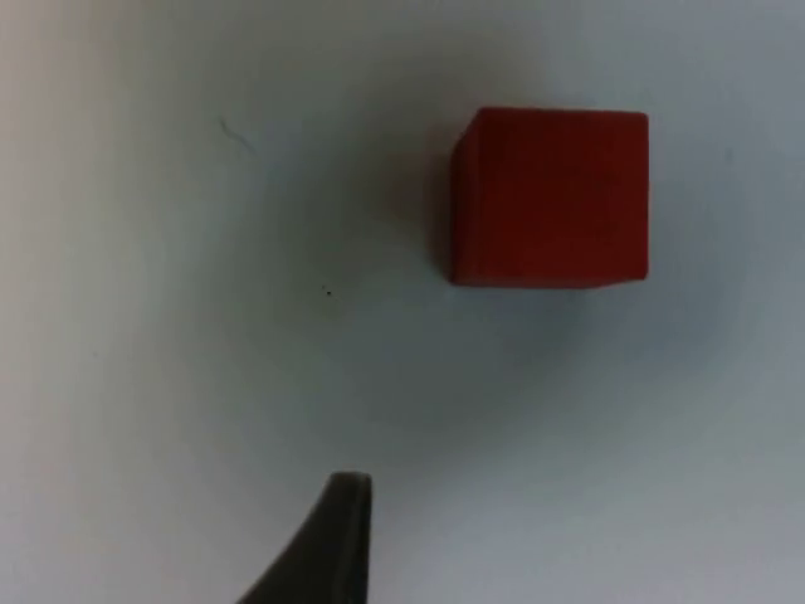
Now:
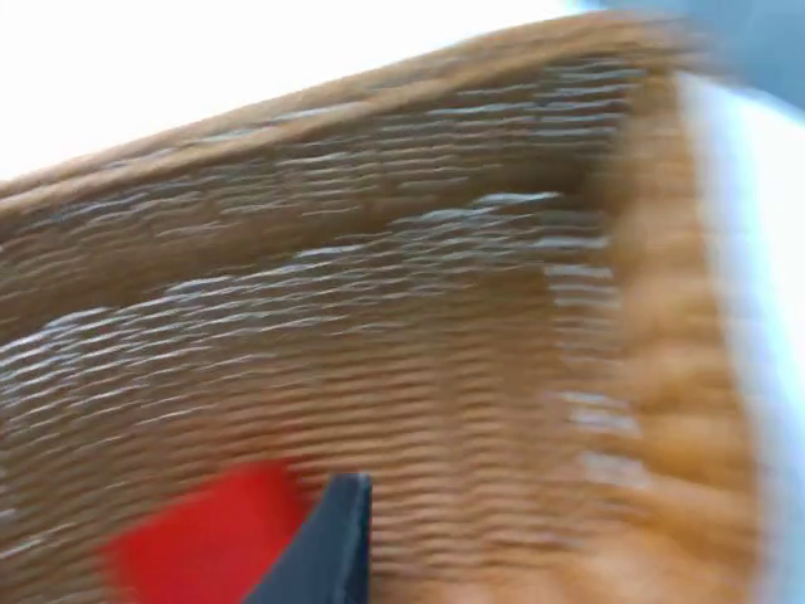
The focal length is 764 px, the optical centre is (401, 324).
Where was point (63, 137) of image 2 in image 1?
out of view
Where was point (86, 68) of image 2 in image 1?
out of view
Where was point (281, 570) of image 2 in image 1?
on the gripper
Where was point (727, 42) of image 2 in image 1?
out of view
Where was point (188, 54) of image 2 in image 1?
out of view
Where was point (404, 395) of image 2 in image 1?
out of view
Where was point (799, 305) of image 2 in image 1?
out of view
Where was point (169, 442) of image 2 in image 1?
out of view
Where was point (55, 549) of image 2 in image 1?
out of view
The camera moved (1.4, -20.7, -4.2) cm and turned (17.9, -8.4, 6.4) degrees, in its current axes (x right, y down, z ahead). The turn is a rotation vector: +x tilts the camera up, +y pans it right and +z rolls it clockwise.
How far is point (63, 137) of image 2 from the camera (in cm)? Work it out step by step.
Same point in image 1: out of view, so can't triangulate
Estimated depth ~ 43.6 cm
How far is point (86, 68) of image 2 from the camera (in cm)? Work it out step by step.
Same point in image 1: out of view, so can't triangulate
Estimated depth ~ 45.0 cm
